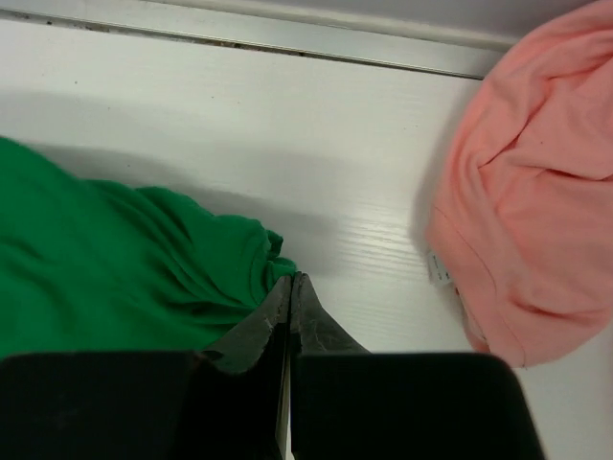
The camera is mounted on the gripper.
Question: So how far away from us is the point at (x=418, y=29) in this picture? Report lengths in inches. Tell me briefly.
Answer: The point at (x=418, y=29) sits 10.8 in from the camera.

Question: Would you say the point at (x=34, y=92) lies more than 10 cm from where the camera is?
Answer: yes

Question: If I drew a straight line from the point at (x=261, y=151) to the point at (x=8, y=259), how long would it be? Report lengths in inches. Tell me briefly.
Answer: The point at (x=261, y=151) and the point at (x=8, y=259) are 7.2 in apart.

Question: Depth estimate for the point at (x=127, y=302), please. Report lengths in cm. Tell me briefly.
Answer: The point at (x=127, y=302) sits 24.2 cm from the camera.

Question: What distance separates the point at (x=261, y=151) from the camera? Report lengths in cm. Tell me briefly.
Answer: Measured from the camera, the point at (x=261, y=151) is 27.2 cm away.

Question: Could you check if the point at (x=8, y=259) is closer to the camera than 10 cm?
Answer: no

